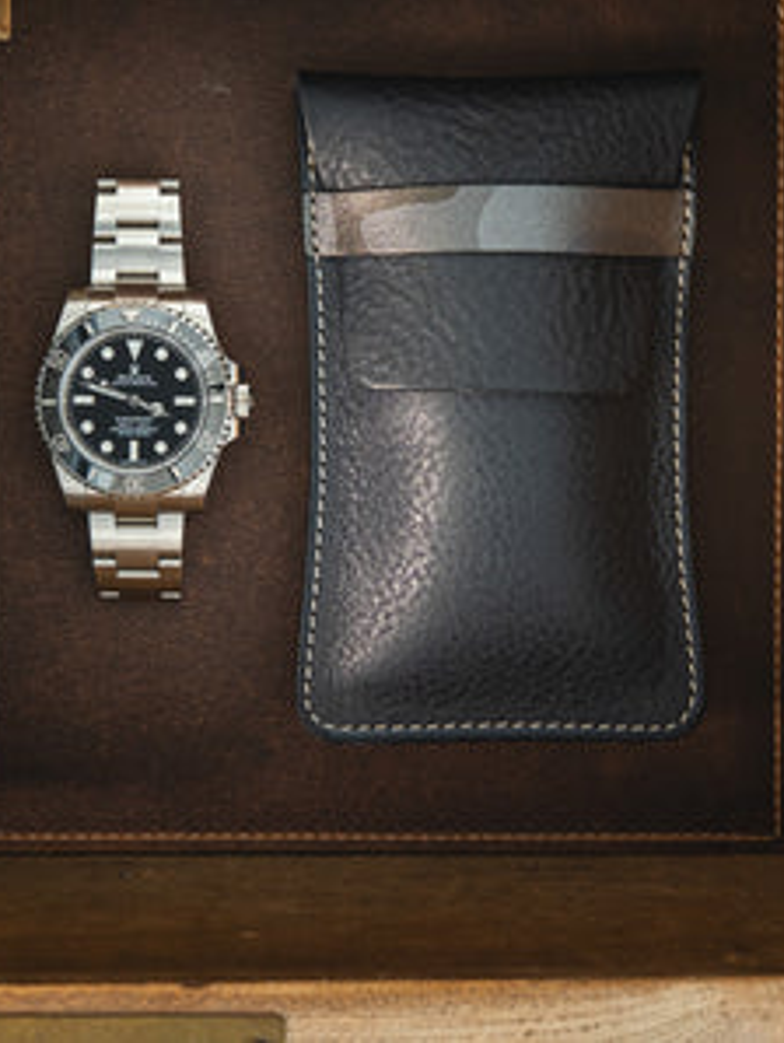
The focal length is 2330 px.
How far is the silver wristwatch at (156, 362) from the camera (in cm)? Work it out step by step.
Edge pixels: (106, 179), (177, 599)
Real size ≈ 8.9 cm
Size in the image = √((177 - 106)² + (599 - 179)²) = 426 px
Distance from the camera = focal length × real size / size in the image = 2330 × 8.9 / 426 = 48.7 cm
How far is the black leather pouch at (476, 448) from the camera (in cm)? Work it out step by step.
Edge pixels: (497, 80), (501, 737)
Real size ≈ 13.7 cm
Size in the image = √((501 - 497)² + (737 - 80)²) = 657 px
Distance from the camera = focal length × real size / size in the image = 2330 × 13.7 / 657 = 48.6 cm
